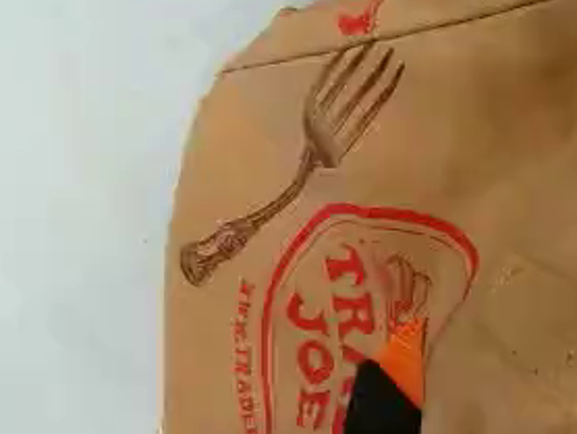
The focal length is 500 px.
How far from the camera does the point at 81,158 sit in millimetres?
348

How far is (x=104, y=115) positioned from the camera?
349 mm

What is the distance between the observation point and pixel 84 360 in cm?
34.8

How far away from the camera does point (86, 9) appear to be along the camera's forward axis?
347mm

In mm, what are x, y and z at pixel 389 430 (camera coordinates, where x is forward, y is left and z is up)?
(124, -25, -56)

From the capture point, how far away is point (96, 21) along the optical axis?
1.141ft

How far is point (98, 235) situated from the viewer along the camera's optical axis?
1.145 ft

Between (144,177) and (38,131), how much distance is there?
0.192ft

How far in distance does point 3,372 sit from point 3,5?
21.0 centimetres

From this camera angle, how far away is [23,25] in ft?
1.125

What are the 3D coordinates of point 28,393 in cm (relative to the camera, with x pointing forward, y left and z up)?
(34.5, 15.3, -10.9)

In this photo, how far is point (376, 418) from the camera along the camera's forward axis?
0.421 feet

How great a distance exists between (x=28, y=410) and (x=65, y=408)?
0.019 m

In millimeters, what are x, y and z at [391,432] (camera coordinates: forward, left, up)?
(123, -26, -57)

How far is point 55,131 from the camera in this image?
0.346m
